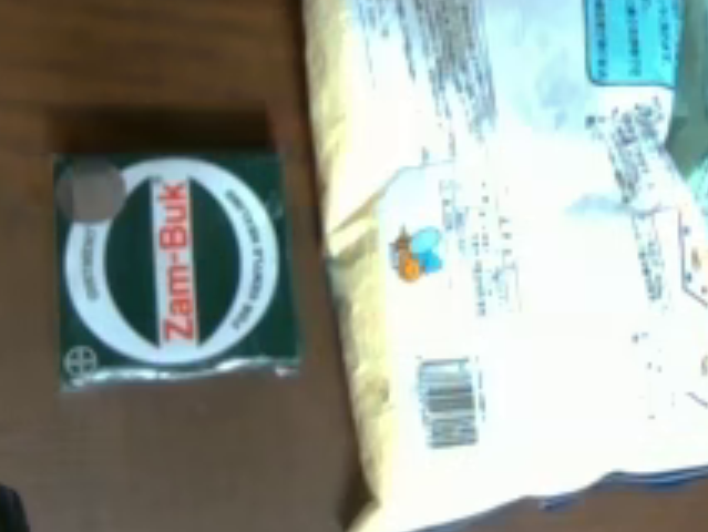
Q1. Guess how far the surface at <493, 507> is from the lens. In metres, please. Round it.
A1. Roughly 0.31 m from the viewpoint.

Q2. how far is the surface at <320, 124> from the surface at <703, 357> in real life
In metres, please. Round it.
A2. 0.13 m

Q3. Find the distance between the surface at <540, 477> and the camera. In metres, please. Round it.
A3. Estimated at 0.31 m.

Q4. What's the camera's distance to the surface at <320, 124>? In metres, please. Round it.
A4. Maybe 0.32 m.

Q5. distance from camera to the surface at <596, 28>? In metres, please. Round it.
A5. Roughly 0.28 m.

